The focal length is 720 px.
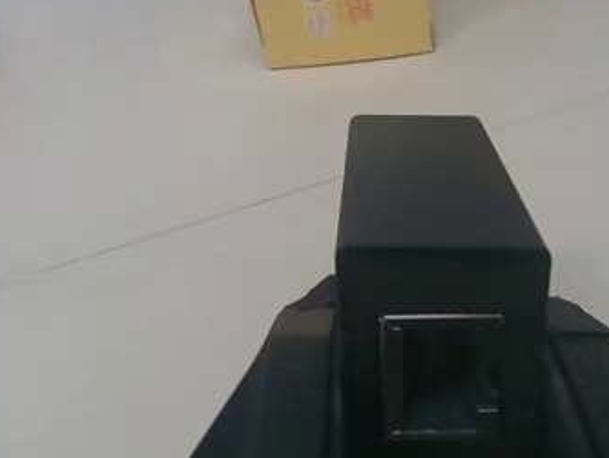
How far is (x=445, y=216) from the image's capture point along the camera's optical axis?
76mm

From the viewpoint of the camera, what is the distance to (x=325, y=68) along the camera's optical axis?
245mm

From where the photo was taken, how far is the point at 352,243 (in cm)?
7.0

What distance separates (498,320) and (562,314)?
17 mm

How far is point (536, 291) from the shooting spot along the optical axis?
0.067 meters

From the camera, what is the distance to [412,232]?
0.072m

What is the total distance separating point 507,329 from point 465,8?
0.733 feet

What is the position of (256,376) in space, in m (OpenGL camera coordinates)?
(-0.005, -0.015, -0.072)

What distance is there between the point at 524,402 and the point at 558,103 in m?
0.151

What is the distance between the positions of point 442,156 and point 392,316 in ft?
0.116

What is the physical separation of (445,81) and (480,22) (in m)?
0.046

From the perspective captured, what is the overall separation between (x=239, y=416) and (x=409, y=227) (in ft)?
0.083

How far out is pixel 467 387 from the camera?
2.74 inches

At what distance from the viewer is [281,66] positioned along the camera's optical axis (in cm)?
25.0

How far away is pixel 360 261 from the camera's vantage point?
70mm

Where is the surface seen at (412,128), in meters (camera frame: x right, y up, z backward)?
(0.017, 0.015, -0.111)

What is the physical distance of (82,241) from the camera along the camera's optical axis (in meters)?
0.193

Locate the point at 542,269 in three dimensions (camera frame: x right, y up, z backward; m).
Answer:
(0.023, -0.004, -0.067)
